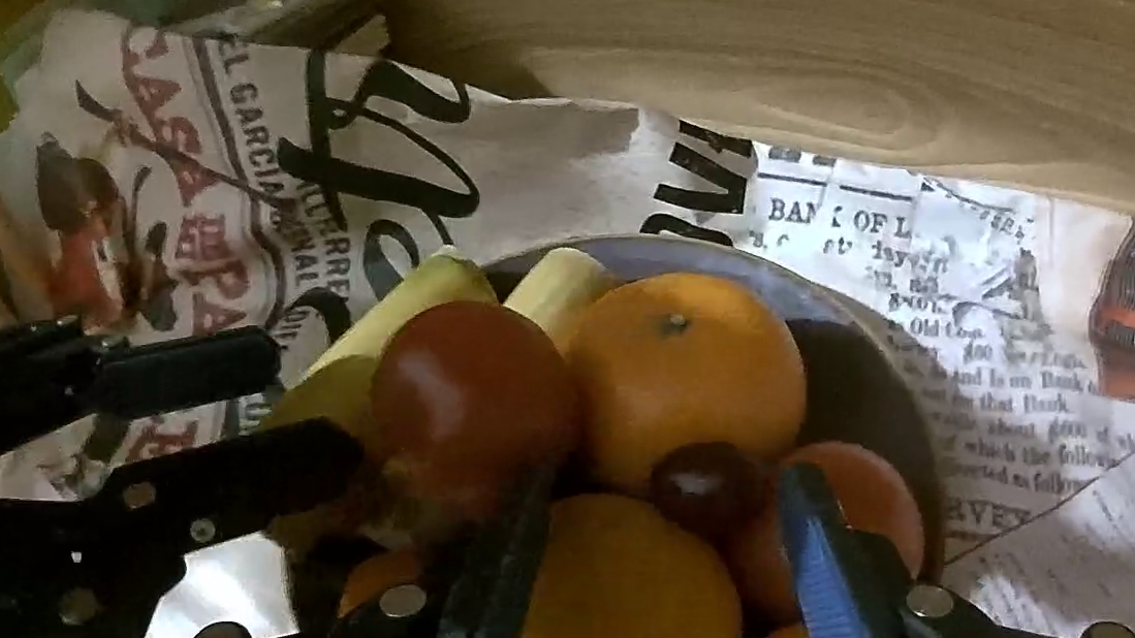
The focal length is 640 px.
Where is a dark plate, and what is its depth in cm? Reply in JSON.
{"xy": [859, 393], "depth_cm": 18.9}
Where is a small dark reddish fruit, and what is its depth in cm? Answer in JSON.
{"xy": [704, 487], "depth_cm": 13.1}
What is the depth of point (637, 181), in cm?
25.4
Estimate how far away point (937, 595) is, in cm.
7.9
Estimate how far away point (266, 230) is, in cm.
23.4
